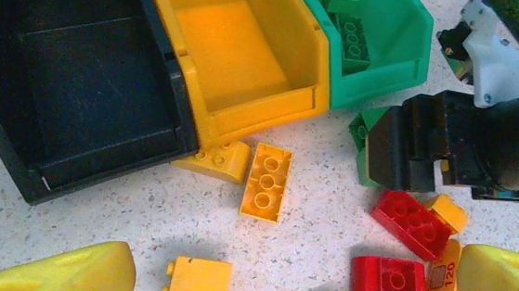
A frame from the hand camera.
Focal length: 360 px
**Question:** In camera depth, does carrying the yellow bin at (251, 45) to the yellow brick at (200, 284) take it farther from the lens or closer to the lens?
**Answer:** closer

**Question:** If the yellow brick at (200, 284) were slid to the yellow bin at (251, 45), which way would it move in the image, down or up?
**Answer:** up

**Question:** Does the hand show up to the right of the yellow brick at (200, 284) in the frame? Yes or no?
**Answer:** yes

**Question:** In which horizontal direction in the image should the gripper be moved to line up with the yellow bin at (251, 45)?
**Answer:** left

